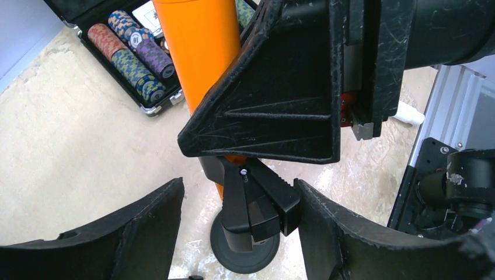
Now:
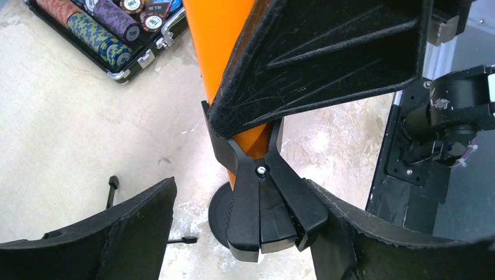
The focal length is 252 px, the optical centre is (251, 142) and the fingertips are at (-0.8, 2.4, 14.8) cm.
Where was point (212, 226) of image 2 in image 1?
[219, 258]
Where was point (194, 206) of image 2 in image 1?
[204, 245]
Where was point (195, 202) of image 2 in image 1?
[206, 241]
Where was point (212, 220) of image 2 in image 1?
[218, 252]
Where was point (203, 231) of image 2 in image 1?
[210, 271]
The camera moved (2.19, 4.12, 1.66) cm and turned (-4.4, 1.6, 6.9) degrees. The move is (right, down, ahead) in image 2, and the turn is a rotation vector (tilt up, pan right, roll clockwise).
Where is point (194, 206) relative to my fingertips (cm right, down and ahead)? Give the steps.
In image 1: (204, 245)
Lens distortion: small
Corrected for the turn = (204, 245) rotated by (4.4, -1.6, -6.9) degrees = (209, 229)
Shift in y = 229 - 206 = 23 px
Pixels from centre = 229 - 142 = 87 px
Depth = (focal length × move down - pixels from centre × move ahead) / shift = (252 × 4.12 - 87 × 1.66) / 23 = (1038.24 - 144.42) / 23 = 893.82 / 23 = 38.9 cm
Right of the camera = (x - centre x) × depth / focal length = (194 - 251) × 38.9 / 252 = -8.8 cm
Down from the camera = (y - centre y) × depth / focal length = (206 - 142) × 38.9 / 252 = 9.9 cm
Offset = (right, down, depth) - fingertips = (-8.8, 9.9, 38.9) - (-0.8, 2.4, 14.8) = (-8.0, 7.5, 24.1) cm
Between the fingers? no
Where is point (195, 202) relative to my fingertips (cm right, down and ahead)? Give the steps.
In image 1: (206, 241)
Lens distortion: small
Corrected for the turn = (206, 241) rotated by (4.4, -1.6, -6.9) degrees = (211, 225)
Shift in y = 225 - 202 = 23 px
Pixels from centre = 225 - 142 = 83 px
Depth = (focal length × move down - pixels from centre × move ahead) / shift = (252 × 4.12 - 83 × 1.66) / 23 = (1038.24 - 137.78) / 23 = 900.46 / 23 = 39.2 cm
Right of the camera ≈ -8.7 cm
Down from the camera ≈ 9.5 cm
Offset = (right, down, depth) - fingertips = (-8.7, 9.5, 39.2) - (-0.8, 2.4, 14.8) = (-7.9, 7.1, 24.4) cm
Between the fingers? no
